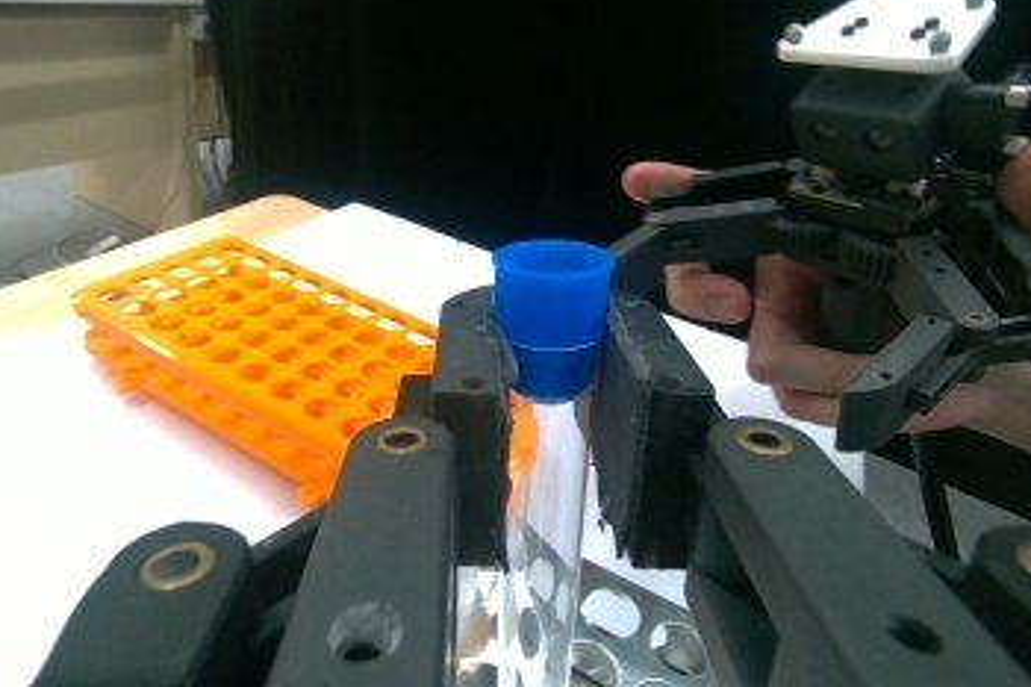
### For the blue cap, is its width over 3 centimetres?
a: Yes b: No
b: No

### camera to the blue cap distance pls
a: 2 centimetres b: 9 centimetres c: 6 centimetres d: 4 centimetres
b: 9 centimetres

